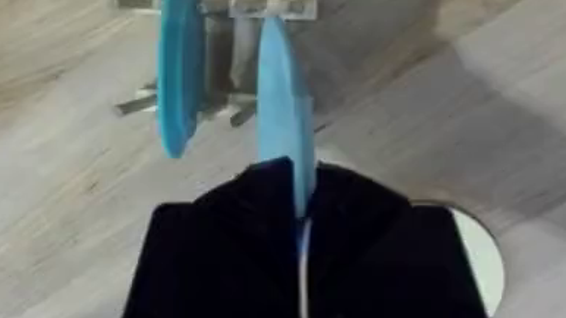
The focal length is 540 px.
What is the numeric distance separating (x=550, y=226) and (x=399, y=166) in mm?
114

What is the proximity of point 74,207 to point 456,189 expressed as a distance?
292 millimetres

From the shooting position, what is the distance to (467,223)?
0.376 metres

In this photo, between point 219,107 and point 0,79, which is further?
point 0,79

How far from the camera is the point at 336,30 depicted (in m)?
0.362

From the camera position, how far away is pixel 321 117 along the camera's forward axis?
0.381m

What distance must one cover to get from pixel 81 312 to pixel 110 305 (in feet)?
0.090

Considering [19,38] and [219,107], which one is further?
[19,38]

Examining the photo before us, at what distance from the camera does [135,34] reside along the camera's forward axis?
0.385 meters

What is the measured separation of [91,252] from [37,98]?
0.128 meters

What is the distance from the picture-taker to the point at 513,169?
14.52 inches

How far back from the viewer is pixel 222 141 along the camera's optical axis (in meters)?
0.396

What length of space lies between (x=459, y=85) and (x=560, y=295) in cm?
17.1

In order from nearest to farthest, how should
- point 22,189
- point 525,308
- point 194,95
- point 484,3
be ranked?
1. point 194,95
2. point 484,3
3. point 525,308
4. point 22,189

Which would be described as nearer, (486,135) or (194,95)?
(194,95)

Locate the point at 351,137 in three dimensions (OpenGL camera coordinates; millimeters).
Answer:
(49, 16, -380)

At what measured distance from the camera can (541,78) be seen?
1.149ft

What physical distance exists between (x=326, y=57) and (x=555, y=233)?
20.3 centimetres

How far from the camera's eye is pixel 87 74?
398mm

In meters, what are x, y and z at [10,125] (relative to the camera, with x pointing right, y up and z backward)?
(-0.210, 0.026, -0.419)

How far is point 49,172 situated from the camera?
0.424 metres

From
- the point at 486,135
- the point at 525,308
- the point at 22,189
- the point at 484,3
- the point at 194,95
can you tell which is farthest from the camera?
the point at 22,189

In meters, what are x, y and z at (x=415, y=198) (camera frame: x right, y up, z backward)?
(0.095, -0.028, -0.385)
